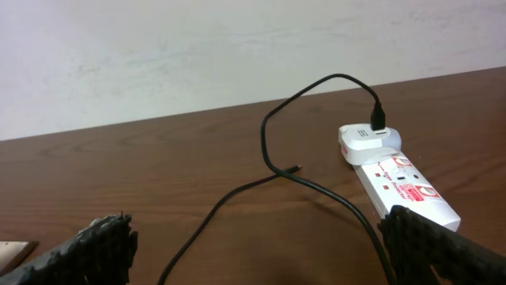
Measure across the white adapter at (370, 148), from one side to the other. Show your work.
Actual size ≈ 5.1 cm
Opposite edges: (368, 124), (372, 162)
Apparent size = √((372 − 368)² + (162 − 124)²) = 38 px
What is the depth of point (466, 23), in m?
0.52
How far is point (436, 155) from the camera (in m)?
0.36
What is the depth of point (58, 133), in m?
0.67
